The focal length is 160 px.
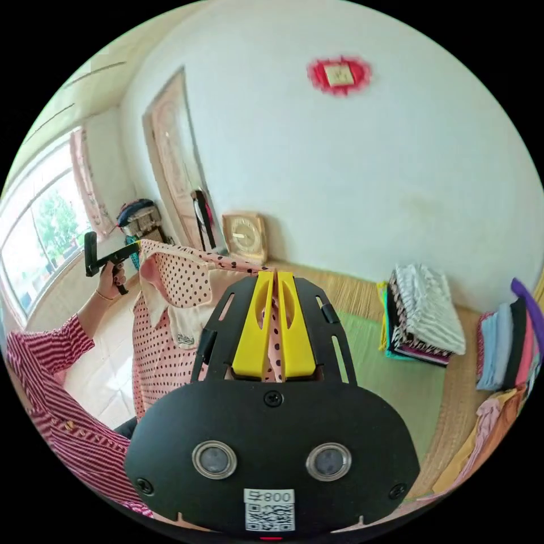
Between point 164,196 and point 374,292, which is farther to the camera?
point 164,196

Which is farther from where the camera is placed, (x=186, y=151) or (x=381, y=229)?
(x=186, y=151)

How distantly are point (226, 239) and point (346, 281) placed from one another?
0.92 m

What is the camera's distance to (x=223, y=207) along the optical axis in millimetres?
1146

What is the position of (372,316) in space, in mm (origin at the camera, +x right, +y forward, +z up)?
(492, 682, -191)

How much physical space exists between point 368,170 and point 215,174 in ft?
3.25

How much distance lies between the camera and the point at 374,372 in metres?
0.49

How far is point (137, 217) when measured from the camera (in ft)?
4.87

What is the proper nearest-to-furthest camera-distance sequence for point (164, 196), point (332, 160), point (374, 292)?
point (332, 160) → point (374, 292) → point (164, 196)

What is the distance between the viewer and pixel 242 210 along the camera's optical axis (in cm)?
105.5

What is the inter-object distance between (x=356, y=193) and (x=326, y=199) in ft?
0.51

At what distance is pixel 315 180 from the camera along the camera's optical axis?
689 mm

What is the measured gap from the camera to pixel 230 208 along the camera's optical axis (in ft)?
3.67

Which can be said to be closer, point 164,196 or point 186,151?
point 186,151

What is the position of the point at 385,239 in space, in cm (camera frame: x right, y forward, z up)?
(55.5, 65.4, 18.9)

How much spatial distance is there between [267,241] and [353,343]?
0.85m

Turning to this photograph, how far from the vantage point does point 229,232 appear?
3.850 feet

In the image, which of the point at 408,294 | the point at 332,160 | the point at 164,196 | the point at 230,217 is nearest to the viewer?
the point at 408,294

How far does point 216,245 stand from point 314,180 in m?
1.01

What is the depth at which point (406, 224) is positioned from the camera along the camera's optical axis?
547 mm

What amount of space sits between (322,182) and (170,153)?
60.37 inches

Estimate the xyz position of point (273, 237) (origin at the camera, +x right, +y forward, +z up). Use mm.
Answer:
(5, 1073, 276)

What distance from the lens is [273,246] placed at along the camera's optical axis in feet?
3.68
